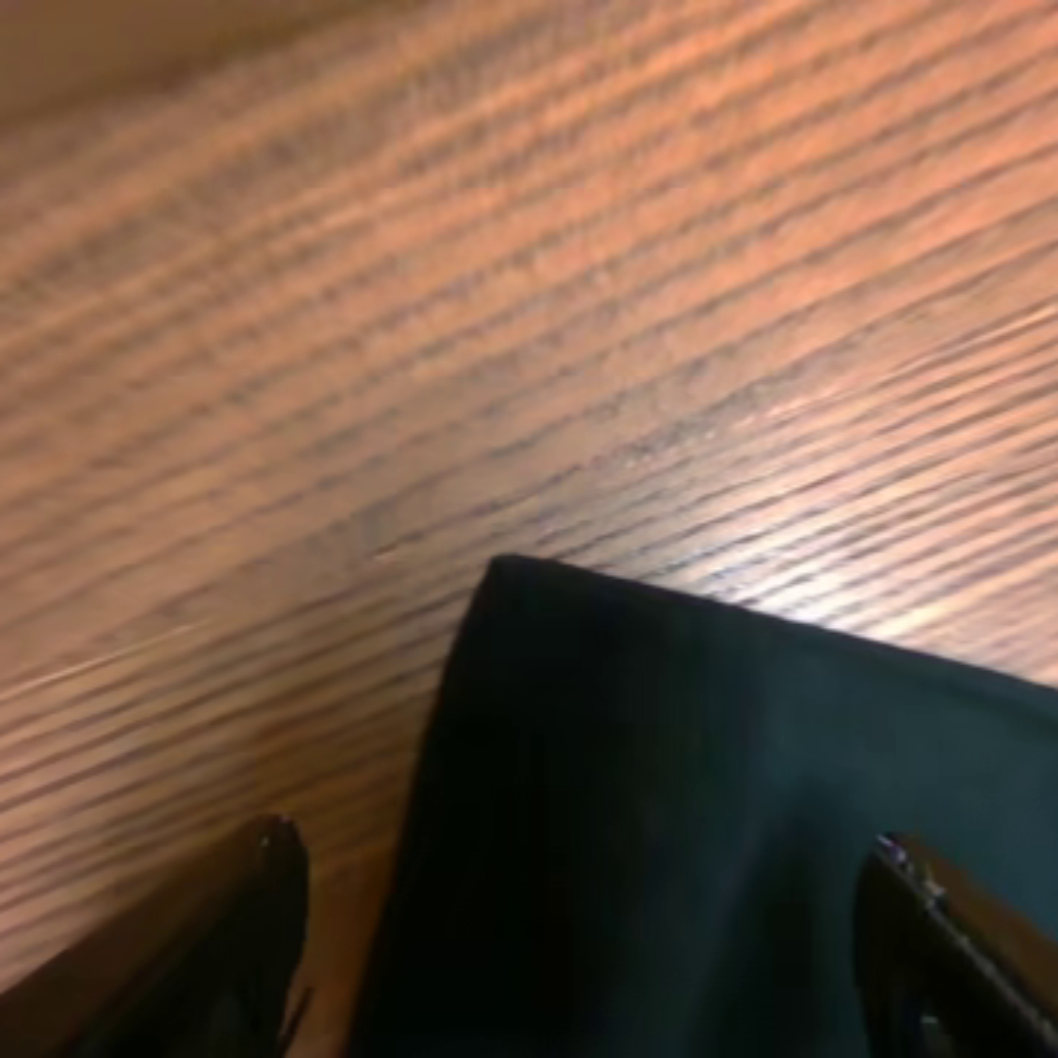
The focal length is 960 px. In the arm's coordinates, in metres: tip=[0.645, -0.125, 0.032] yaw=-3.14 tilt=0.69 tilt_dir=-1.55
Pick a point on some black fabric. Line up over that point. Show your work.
Black fabric: pixel (680, 750)
Spot straight below the gripper: (582, 847)
Offset right in the picture ~ 0.013 m
Offset up in the picture ~ 0.012 m
Picture right, in the arm's axes = (cos(yaw), sin(yaw)) = (cos(-3.14), sin(-3.14)) = (-1.000, -0.002)
Picture up, in the arm's axes = (-sin(yaw), cos(yaw)) = (0.002, -1.000)
Move = offset right * picture right + offset up * picture up = 0.013 * (-1.000, -0.002) + 0.012 * (0.002, -1.000) = (-0.013, -0.012) m
New position = tip + move = (0.645, -0.125) + (-0.013, -0.012) = (0.632, -0.137) m
Length of the move = sqrt((-0.013)**2 + (-0.012)**2) = 0.018 m
Already lined up (within 0.02 m)? 0.018 < 0.02, so yes
